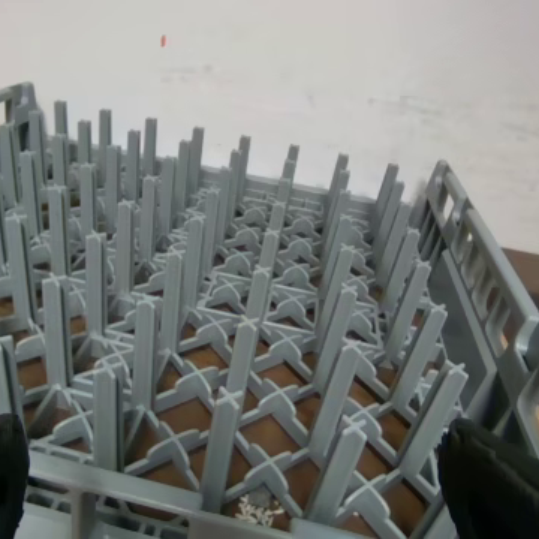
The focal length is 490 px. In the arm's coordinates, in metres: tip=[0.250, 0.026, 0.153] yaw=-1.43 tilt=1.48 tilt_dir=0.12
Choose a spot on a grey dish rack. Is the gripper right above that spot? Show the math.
Grey dish rack: at (237, 339)
Spot straight below the gripper: below the picture
Gap right in the picture ≈ 0.015 m
Gap up in the picture ≈ 0.143 m
Picture right, in the arm's axes = (cos(yaw), sin(yaw)) = (cos(-1.43), sin(-1.43)) = (0.140, -0.990)
Picture up, in the arm's axes = (-sin(yaw), cos(yaw)) = (0.990, 0.140)
Move = gap right · picture right + gap up · picture up = 0.015 · (0.140, -0.990) + 0.143 · (0.990, 0.140) = (0.144, 0.005) m
New position = tip + move = (0.250, 0.026) + (0.144, 0.005) = (0.394, 0.031) m
Distance to move = √(0.144² + 0.005²) = 0.144 m
Lined up (within 0.02 m)? 0.144 ≥ 0.02, so no
